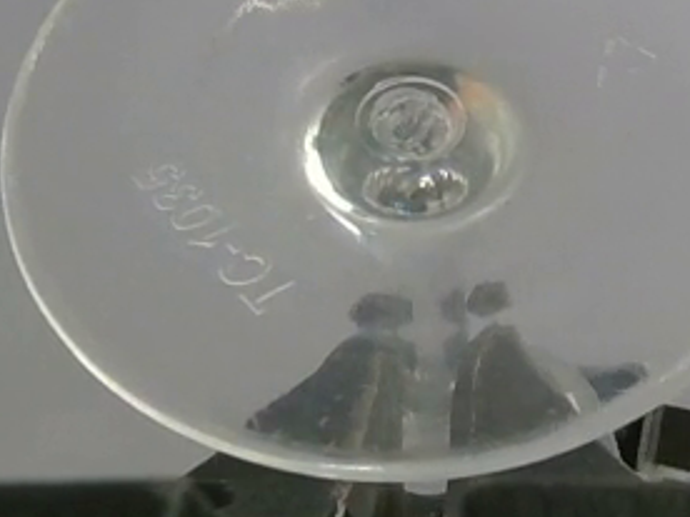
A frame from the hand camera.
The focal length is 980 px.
**Question:** Check whether the distance from the camera to the surface at (31,8) is below 2000 mm. Answer yes or no.
**Answer:** yes

**Question:** Give me the depth of the surface at (8,435). (Unit: millimetres) Roughly is fine.
**Answer:** 737 mm

**Question:** Of the surface at (681,433) and the surface at (28,390), which one is farther from the camera?
**Answer:** the surface at (28,390)

**Question:** distance camera the surface at (13,36)
(Unit: millimetres) Roughly is fine.
**Answer:** 652 mm

**Question:** What is the depth value of the surface at (3,18)? (Unit: millimetres) Roughly is fine.
**Answer:** 650 mm

